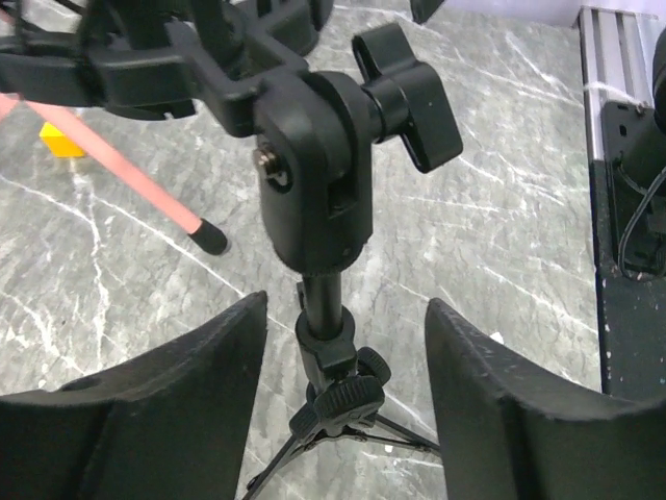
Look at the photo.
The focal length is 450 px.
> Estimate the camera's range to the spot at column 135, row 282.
13.4 inches
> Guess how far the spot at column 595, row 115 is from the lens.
17.1 inches
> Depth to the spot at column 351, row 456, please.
10.7 inches
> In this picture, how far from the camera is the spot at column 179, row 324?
12.7 inches
